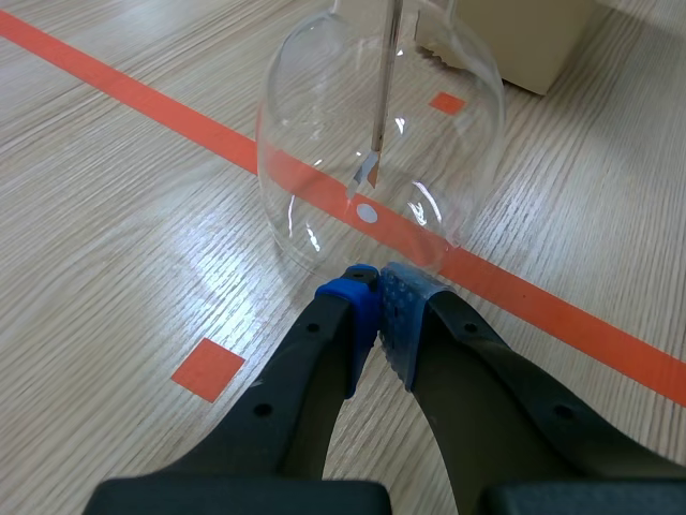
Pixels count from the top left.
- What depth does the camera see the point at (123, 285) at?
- 18 cm
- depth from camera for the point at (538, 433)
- 7 cm
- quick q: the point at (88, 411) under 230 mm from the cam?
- yes
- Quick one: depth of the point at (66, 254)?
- 18 cm
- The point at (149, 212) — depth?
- 20 cm
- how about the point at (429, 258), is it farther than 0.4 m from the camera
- no
